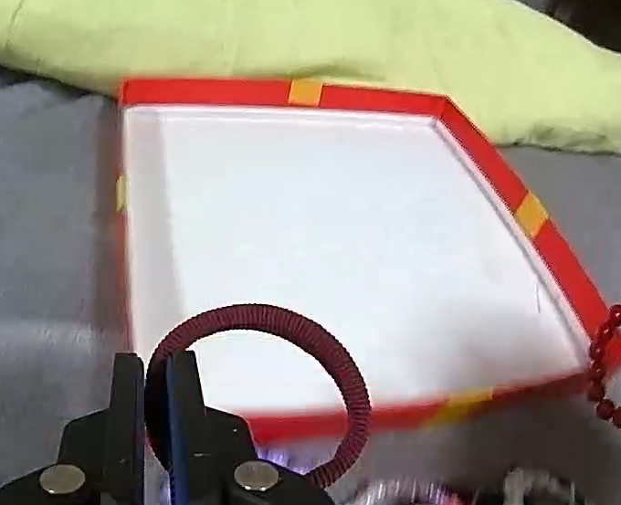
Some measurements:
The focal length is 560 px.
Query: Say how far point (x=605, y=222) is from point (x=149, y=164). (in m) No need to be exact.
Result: 0.39 metres
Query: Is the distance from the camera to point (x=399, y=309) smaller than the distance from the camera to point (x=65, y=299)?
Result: No
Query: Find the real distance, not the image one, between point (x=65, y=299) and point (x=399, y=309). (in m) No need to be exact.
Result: 0.17 metres
